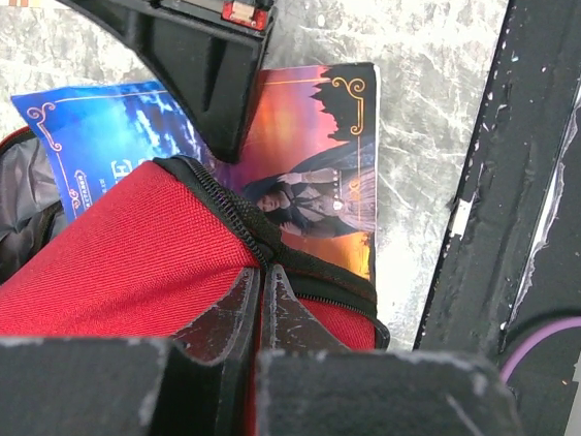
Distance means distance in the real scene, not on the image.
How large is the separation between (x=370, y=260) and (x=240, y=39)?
0.157 meters

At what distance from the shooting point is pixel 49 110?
235 mm

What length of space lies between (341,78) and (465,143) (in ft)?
0.440

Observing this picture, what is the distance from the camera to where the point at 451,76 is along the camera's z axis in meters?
0.310

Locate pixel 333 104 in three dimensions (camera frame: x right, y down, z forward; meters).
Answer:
(0.025, -0.066, 0.237)

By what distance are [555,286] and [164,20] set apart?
0.321 meters

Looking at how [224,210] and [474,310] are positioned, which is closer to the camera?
[224,210]

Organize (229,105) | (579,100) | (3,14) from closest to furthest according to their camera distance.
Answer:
1. (229,105)
2. (579,100)
3. (3,14)

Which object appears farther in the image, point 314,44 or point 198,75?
point 314,44

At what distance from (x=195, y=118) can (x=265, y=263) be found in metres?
0.114

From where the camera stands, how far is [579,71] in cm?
30.0

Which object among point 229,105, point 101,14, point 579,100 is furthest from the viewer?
point 579,100

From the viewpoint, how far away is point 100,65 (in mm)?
329

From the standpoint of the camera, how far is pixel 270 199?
25.7cm

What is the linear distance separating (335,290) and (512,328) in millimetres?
211

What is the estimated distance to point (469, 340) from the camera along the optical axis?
31.6 cm

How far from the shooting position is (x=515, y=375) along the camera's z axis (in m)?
0.312

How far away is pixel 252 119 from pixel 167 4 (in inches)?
3.11

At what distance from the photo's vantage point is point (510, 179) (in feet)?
1.012

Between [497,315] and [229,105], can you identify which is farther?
[497,315]

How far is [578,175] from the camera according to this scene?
0.991 feet

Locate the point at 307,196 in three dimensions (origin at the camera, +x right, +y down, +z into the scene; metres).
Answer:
(0.010, -0.013, 0.254)

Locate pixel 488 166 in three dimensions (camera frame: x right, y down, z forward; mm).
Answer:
(151, -39, 310)
